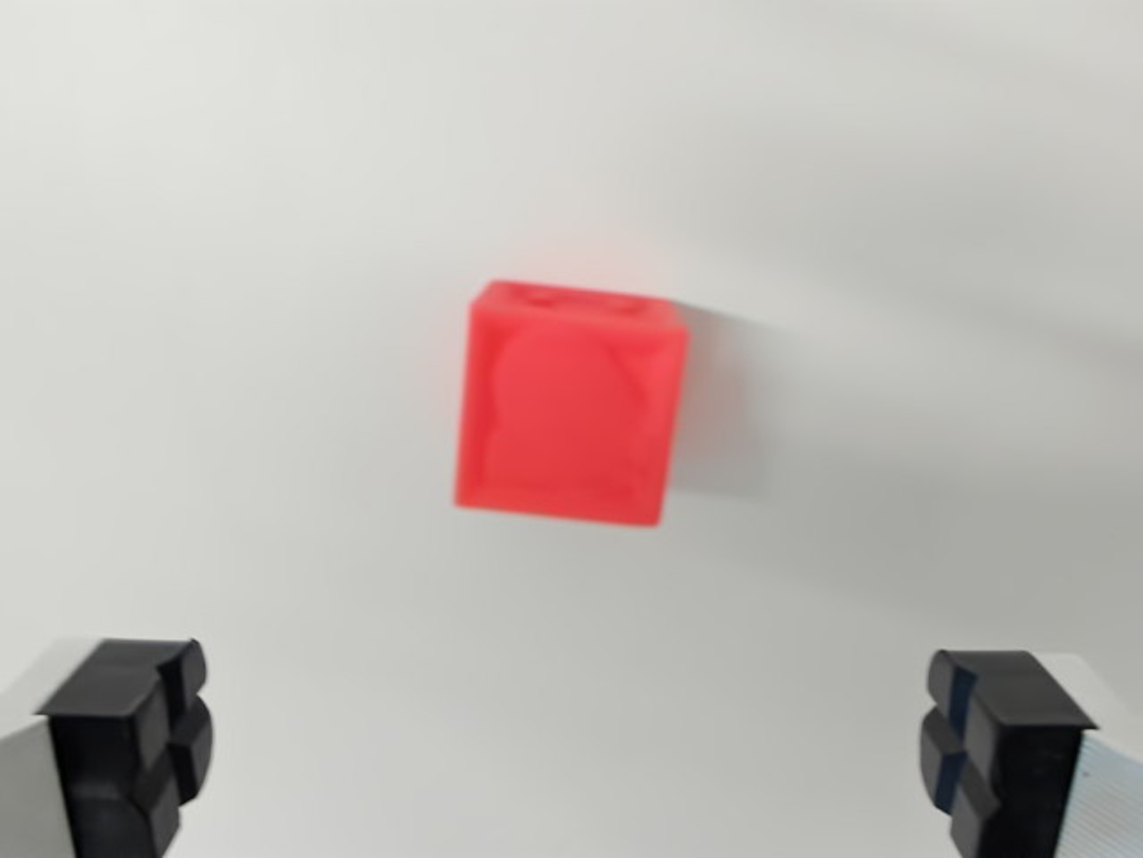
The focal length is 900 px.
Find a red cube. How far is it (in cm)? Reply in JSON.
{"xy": [574, 383], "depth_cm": 22.5}
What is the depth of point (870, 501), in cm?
28.6
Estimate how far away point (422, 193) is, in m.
0.260
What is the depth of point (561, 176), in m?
0.258
